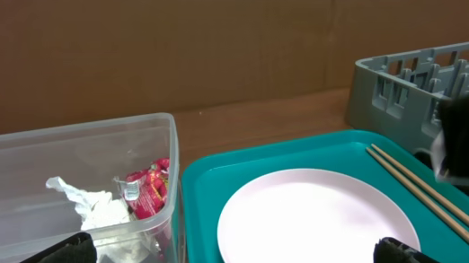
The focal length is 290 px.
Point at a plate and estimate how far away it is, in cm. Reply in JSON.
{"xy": [305, 218], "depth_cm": 31.2}
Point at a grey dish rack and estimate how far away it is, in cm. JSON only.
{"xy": [403, 82], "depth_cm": 38.7}
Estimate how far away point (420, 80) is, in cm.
52.5
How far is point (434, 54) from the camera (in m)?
0.510
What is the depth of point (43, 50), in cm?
51.7
